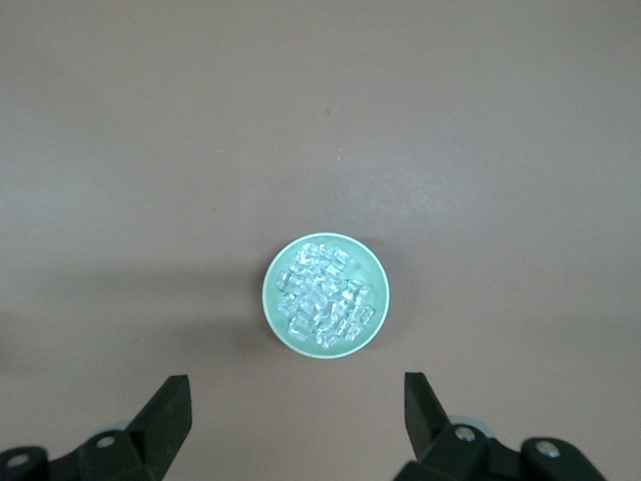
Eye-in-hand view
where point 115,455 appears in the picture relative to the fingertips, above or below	Below.
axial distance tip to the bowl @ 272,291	265 millimeters.
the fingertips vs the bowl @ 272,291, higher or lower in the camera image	Lower.
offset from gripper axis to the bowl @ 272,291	42 millimeters left, 25 millimeters down.
